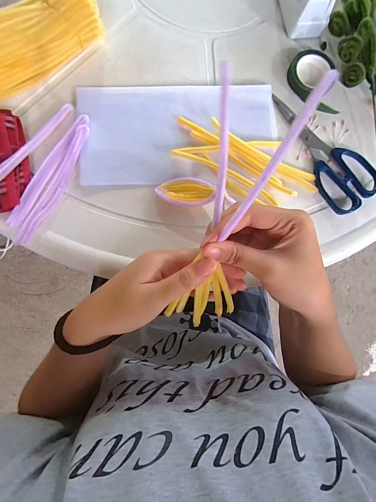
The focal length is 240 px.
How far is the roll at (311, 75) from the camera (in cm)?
31.3
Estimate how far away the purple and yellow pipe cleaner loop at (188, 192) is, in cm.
28.0
